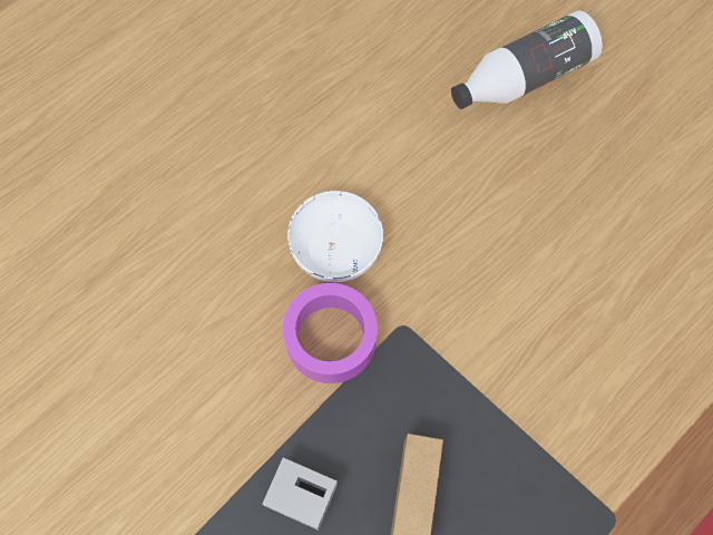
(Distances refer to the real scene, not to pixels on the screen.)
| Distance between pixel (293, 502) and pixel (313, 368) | 14.0 cm |
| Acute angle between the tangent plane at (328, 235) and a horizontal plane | 0° |
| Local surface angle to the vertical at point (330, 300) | 1° |
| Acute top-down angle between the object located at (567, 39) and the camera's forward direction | 59° |
